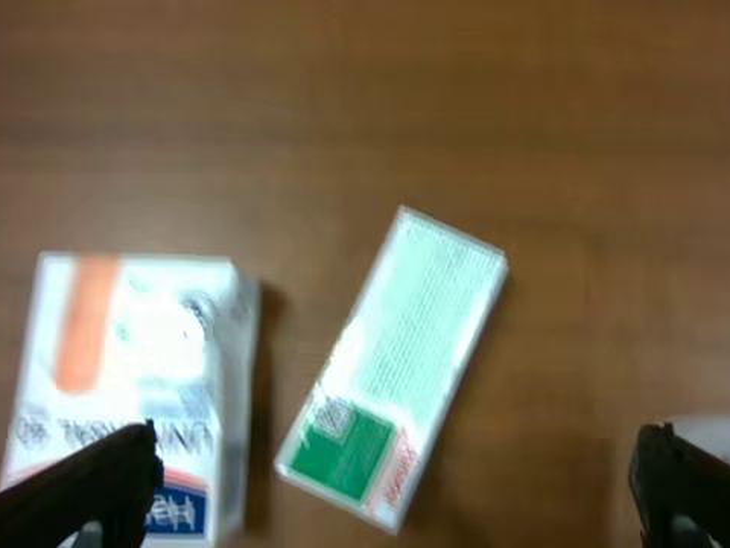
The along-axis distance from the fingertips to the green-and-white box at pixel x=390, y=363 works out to 10 cm.
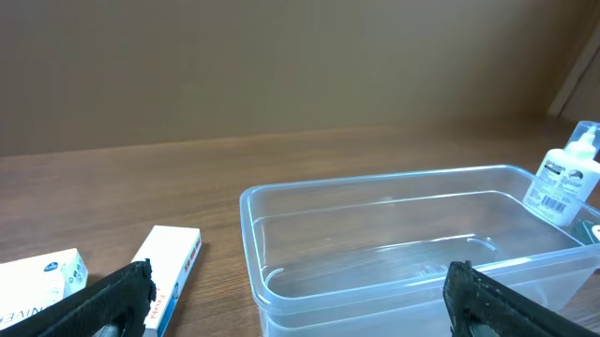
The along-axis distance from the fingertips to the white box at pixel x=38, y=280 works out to 11 cm.
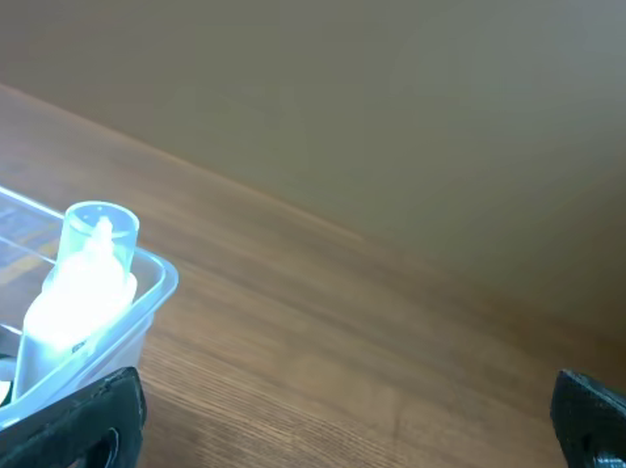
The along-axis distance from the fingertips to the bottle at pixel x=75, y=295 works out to 9 cm.
